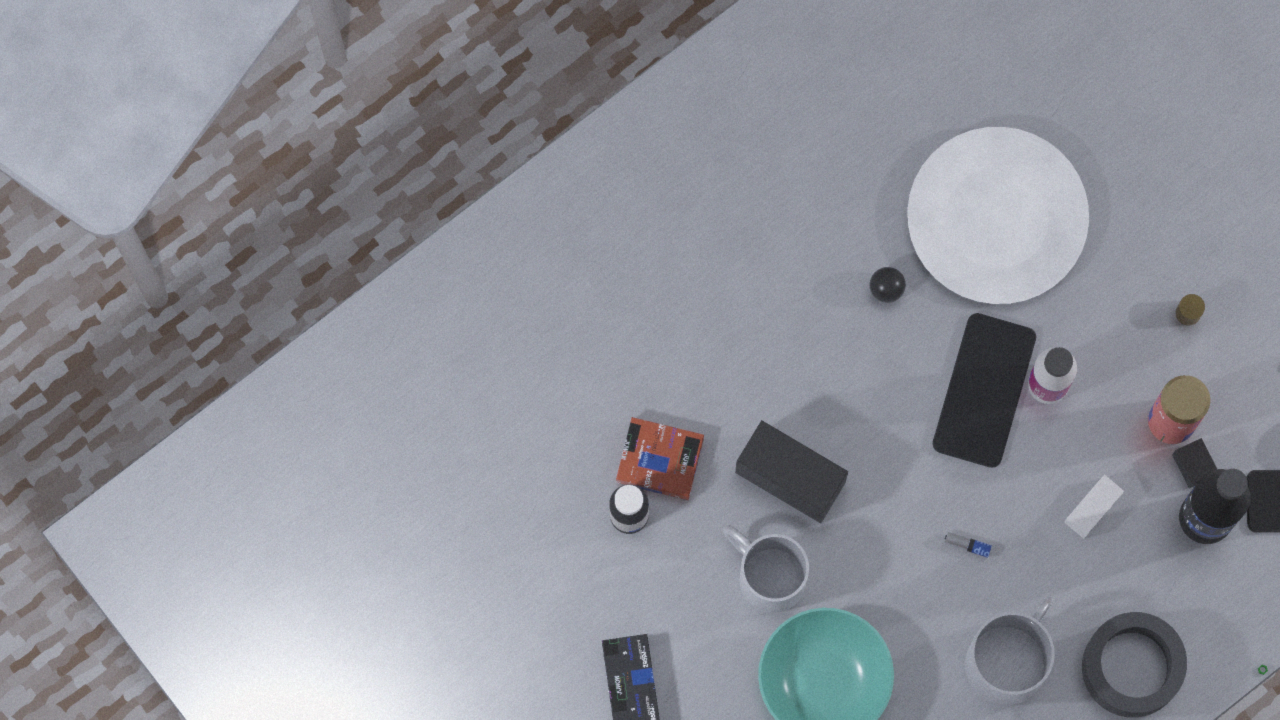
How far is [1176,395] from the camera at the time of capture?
15.896 ft

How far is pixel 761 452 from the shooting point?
16.040ft

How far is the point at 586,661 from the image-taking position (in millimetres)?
4928

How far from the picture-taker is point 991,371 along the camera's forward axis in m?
4.978

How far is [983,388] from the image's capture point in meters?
4.975

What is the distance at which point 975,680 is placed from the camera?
486.5 cm

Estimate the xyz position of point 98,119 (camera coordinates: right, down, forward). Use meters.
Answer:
(-0.628, -0.279, 5.277)

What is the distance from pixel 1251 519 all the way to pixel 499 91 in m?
1.275

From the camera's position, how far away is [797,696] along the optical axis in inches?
193.52

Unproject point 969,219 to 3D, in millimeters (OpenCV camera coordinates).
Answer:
(363, -155, 5015)

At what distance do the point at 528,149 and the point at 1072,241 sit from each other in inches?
38.38

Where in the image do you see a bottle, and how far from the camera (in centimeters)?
[629, 509], 484.9 centimeters

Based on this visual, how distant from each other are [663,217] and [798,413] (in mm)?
264

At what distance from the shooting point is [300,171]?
225.88 inches

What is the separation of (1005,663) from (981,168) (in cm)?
54.9

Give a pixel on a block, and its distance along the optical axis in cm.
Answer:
[791,471], 488.5 cm

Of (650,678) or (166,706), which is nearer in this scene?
(650,678)

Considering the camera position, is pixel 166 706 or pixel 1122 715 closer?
pixel 1122 715
